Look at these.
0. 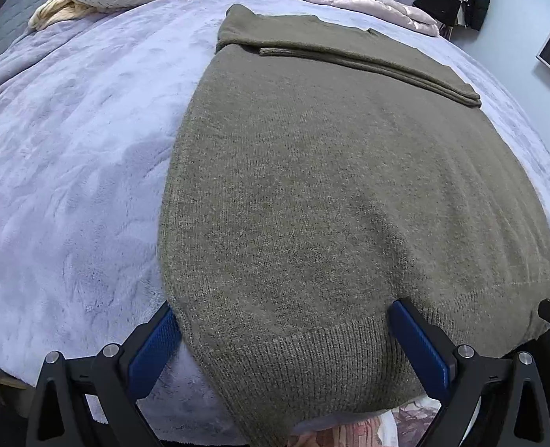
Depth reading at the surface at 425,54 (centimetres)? 34.6
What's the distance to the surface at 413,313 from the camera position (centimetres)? 8.3
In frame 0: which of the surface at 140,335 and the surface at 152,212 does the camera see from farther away surface at 152,212
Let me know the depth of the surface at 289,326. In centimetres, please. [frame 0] 9.0
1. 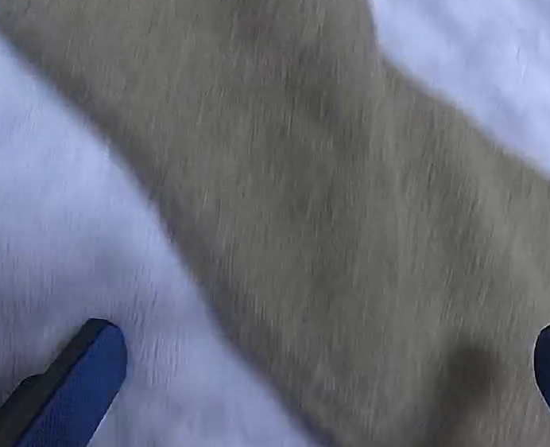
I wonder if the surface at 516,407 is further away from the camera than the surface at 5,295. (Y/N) Y
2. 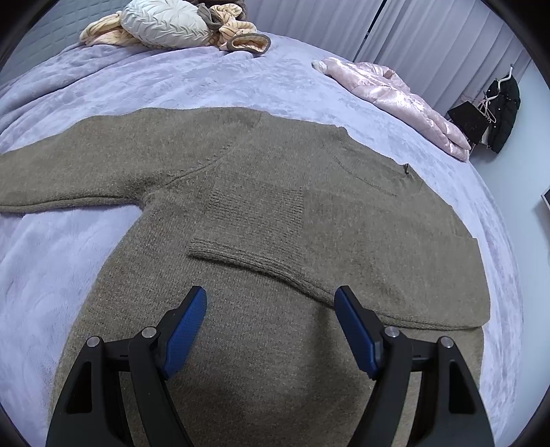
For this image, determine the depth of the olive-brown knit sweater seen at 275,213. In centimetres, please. 15.7
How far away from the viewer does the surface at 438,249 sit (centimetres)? 19.5
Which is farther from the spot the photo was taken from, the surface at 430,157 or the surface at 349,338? surface at 430,157
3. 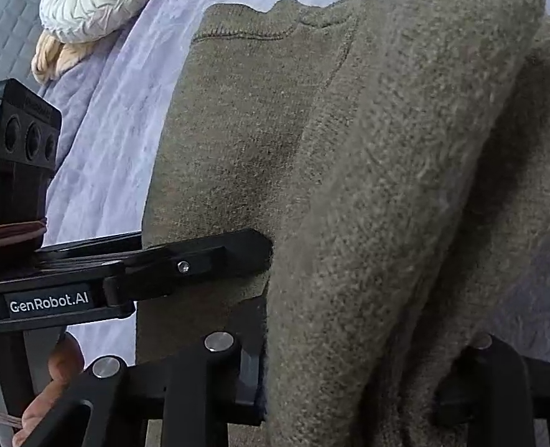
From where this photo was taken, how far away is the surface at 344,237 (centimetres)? 6.3
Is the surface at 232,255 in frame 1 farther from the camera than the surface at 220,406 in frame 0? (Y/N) Y
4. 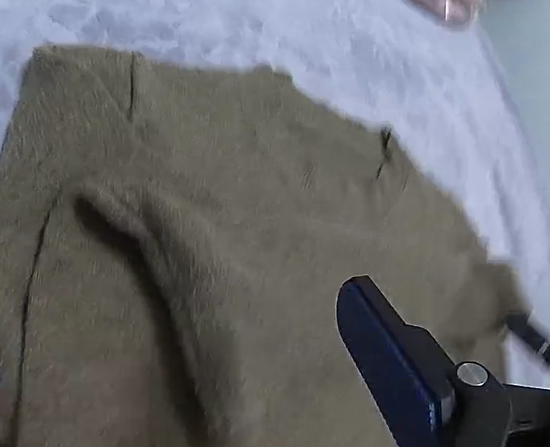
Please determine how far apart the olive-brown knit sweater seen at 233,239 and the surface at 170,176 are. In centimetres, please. 4.5
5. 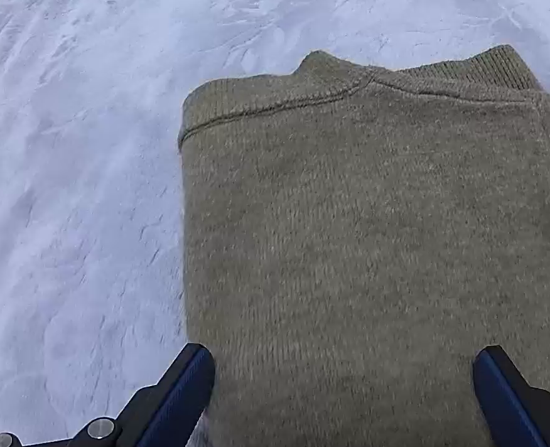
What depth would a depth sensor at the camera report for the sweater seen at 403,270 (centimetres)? 11.3
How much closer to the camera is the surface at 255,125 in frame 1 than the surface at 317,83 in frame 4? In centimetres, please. 21.2
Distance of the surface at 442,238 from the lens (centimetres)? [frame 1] 12.9
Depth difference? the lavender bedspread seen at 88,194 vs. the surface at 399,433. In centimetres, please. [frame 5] 10.7
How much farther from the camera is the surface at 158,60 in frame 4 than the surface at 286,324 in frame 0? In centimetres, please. 14.4
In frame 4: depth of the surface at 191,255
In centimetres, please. 17.5
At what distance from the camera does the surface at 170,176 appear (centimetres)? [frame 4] 20.6
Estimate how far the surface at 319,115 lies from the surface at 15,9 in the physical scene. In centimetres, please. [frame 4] 21.4
